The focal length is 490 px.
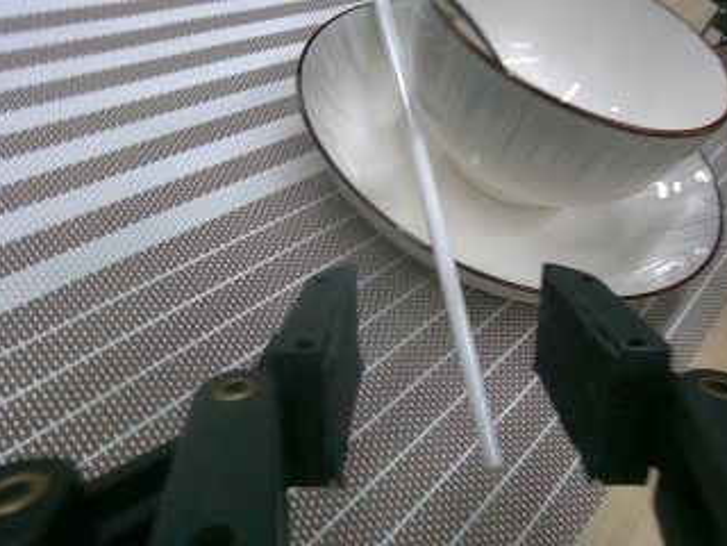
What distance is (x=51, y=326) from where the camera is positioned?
144 millimetres

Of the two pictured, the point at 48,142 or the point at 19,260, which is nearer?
the point at 19,260

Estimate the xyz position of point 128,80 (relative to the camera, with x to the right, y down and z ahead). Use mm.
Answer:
(-96, -79, 209)

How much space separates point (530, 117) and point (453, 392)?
0.086 meters

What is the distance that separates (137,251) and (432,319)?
0.325ft

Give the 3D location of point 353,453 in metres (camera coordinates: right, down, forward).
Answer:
(-0.003, 0.051, 0.139)

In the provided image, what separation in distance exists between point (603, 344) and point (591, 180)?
9.3 centimetres

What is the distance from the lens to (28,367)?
0.137 m

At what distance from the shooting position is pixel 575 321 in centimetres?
8.1

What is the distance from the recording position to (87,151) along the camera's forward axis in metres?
0.183

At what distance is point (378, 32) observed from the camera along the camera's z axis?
22.5cm

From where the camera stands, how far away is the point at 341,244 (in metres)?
0.181

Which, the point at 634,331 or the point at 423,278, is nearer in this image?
the point at 634,331

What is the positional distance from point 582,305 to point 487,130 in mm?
83

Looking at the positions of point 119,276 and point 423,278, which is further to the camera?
point 423,278

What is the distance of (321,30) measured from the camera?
0.202 m

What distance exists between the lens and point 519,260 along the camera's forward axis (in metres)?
0.185

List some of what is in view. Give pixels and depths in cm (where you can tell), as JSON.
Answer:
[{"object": "bowl", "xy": [573, 96]}, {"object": "plate", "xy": [623, 233], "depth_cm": 20.3}]
